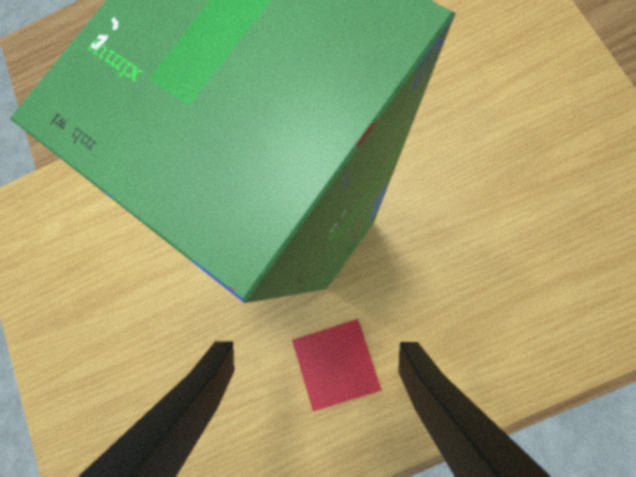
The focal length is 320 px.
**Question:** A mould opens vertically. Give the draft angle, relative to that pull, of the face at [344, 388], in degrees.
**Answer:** 90

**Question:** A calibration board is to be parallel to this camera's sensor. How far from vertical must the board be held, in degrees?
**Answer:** 80

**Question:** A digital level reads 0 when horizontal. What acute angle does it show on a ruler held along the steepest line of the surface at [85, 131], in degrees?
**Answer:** 0

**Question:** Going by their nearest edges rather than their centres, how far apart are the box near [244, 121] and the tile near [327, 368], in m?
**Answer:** 0.04

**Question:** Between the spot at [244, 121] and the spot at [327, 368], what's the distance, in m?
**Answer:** 0.26

